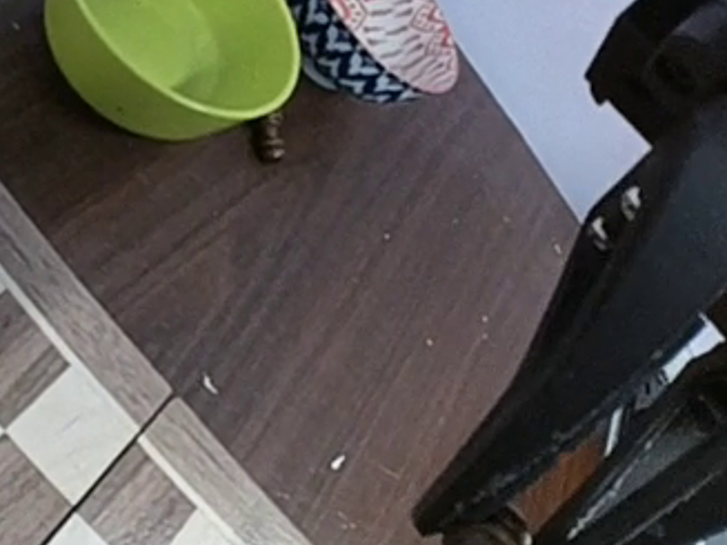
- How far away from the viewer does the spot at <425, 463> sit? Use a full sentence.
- Seen from the camera, the spot at <425, 463> lies at a depth of 35.1 cm.
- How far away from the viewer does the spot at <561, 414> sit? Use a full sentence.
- Seen from the camera, the spot at <561, 414> lies at a depth of 10.2 cm.
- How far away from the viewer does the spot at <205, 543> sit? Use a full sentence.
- Seen from the camera, the spot at <205, 543> lies at a depth of 21.9 cm.
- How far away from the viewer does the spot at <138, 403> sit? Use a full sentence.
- Seen from the camera, the spot at <138, 403> lies at a depth of 22.1 cm.
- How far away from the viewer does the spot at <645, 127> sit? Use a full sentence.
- Seen from the camera, the spot at <645, 127> lies at a depth of 14.6 cm.
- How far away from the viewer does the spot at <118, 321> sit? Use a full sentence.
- Seen from the camera, the spot at <118, 321> lies at a depth of 25.6 cm.
